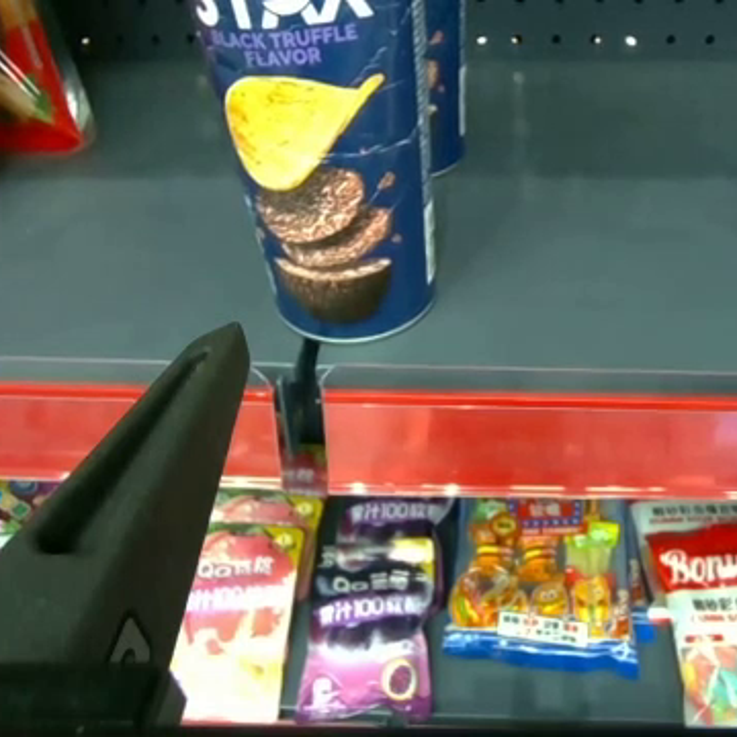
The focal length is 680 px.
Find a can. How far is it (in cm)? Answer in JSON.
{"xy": [312, 60], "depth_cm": 18.7}
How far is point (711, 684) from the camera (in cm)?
56.7
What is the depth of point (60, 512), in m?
0.081
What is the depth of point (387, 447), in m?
0.252
